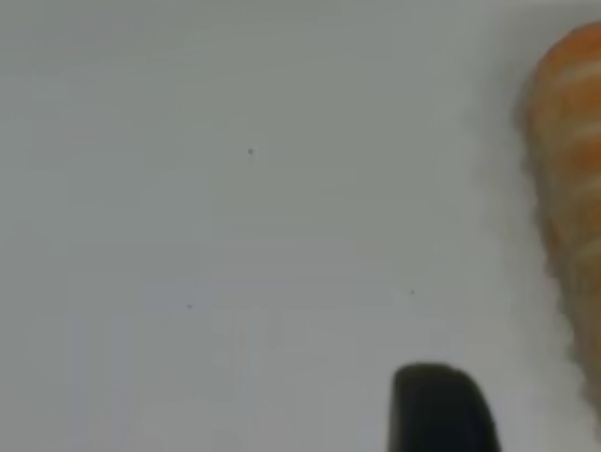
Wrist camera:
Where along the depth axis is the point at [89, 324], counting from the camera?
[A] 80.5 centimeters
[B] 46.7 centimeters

B

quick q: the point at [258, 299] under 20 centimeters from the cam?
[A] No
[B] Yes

A

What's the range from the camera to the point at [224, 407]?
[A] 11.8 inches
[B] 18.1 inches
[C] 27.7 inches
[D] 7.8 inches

B

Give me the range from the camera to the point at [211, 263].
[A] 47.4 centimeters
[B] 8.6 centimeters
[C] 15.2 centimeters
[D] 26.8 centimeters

A

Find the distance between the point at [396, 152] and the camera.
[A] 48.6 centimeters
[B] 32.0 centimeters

A

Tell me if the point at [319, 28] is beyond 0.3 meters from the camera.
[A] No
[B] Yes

B

